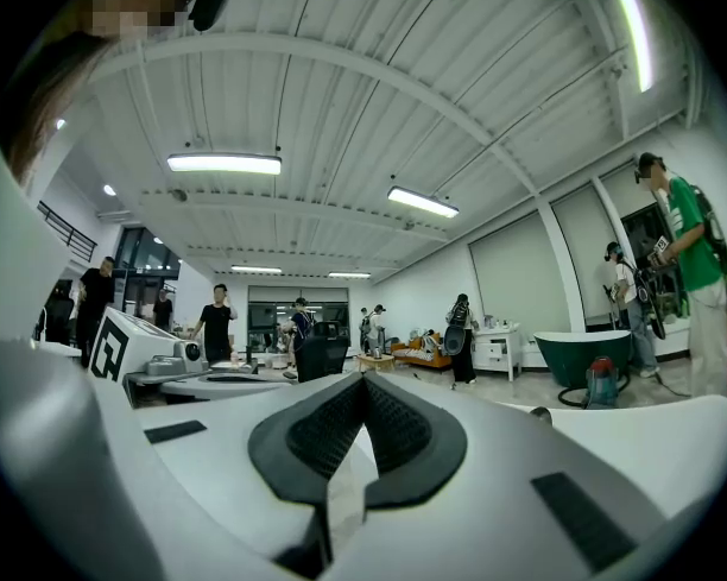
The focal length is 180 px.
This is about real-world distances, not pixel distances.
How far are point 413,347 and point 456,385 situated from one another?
5.899ft

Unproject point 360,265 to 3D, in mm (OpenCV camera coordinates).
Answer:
(-82, -692, 4925)

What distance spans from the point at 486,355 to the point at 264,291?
5899 mm

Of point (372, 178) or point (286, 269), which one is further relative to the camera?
point (286, 269)

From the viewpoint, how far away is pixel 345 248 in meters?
4.30

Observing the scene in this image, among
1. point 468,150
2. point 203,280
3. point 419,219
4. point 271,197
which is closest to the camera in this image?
point 468,150

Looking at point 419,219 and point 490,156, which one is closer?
point 490,156

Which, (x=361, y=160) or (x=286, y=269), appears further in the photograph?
(x=286, y=269)

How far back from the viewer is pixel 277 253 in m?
4.12

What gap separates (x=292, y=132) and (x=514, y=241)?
3.74 metres

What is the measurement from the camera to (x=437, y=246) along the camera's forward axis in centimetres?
401.9

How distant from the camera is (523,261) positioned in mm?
2484

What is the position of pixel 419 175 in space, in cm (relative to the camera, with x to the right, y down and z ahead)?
(76.4, -156.4, 211.3)

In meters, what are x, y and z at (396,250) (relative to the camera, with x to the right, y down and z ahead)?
(0.851, -1.052, 4.549)

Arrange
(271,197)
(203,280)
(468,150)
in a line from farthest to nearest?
(203,280), (271,197), (468,150)

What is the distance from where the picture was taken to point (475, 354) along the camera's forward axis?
8.797ft

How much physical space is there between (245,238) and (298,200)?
1748 millimetres

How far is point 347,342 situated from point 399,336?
4111 millimetres

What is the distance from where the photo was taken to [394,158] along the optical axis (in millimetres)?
1837

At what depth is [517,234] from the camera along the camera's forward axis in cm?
254.6

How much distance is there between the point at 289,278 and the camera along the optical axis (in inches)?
219.37

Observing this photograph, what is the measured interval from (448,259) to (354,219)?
2543 mm

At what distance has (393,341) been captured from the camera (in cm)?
560.6
